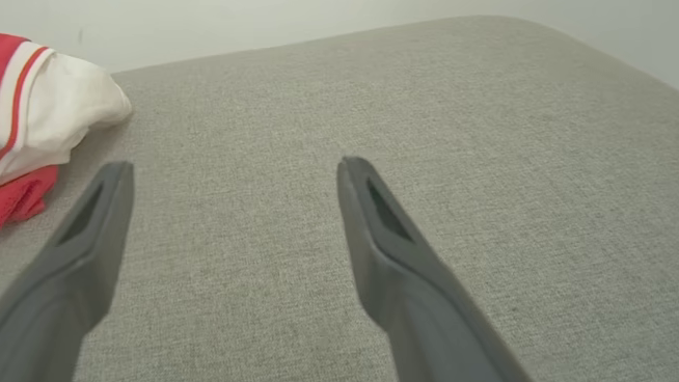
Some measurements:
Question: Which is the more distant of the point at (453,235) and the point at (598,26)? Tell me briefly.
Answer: Looks like the point at (598,26).

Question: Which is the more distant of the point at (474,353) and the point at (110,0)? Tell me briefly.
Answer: Looks like the point at (110,0).

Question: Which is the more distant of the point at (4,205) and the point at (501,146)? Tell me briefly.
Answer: Looks like the point at (501,146).

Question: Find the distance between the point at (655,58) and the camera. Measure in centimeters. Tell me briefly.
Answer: Depth: 81.3 cm.

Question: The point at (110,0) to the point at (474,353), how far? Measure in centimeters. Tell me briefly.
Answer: Around 64.1 cm, point to point.

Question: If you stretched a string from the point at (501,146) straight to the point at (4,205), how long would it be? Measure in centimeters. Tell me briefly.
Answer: approx 28.8 cm

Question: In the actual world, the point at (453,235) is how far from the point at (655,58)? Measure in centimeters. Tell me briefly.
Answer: The distance is about 71.9 cm.

